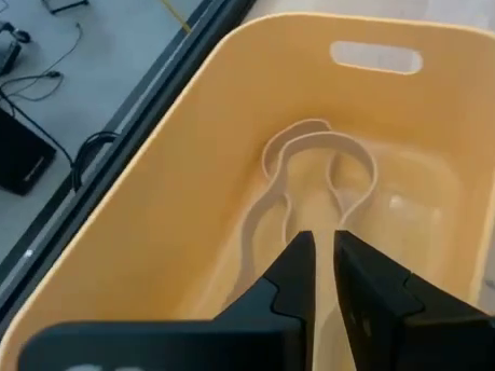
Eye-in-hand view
**Question:** Up or down from the gripper's aim in the wrist cam: how far to the yellow bin at x=148, y=264? [centimeters] Round it.
**Answer:** Offset is 4 cm down.

**Question:** sideways move needed to align with the yellow bin at x=148, y=264? [centimeters] Round it.
**Answer:** It comes to 8 cm to the left.

**Question:** What forward advance puts the fingertips level with the yellow bin at x=148, y=264? [centimeters] Round it.
**Answer:** About 4 cm along the axis.

